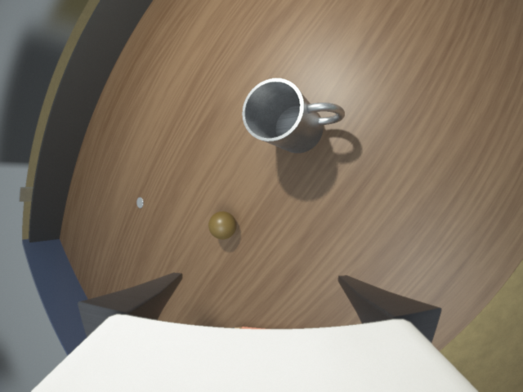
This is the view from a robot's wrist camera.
Of the two, the spot at [155, 223] and the mug @ [281, 114], the farther is the spot at [155, 223].
As the crow flies, the coin @ [140, 202] to the ball @ [222, 226] is 0.247 metres.
Of the spot at [104, 12] and the ball @ [222, 226], nearest the camera position is the ball @ [222, 226].
Along the camera's viewing axis, the coin @ [140, 202] is 0.495 metres out.
Comparing how far the spot at [405, 134] and the spot at [164, 319] are from the camera, the farther is the spot at [164, 319].
A straight line from the mug @ [281, 114] to the spot at [98, 161] would be 0.530 metres long.
